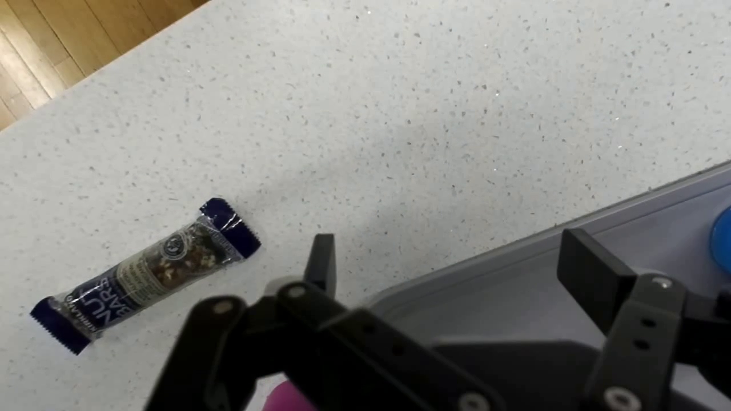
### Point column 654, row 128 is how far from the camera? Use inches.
Around 10.3 in.

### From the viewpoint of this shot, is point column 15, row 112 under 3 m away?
yep

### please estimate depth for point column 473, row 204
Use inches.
Looks like 11.0 in.

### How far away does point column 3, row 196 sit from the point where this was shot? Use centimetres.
Roughly 28.2 cm from the viewpoint.

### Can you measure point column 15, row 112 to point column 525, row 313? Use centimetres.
139.8 cm

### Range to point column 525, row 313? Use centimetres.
Looks like 30.0 cm.

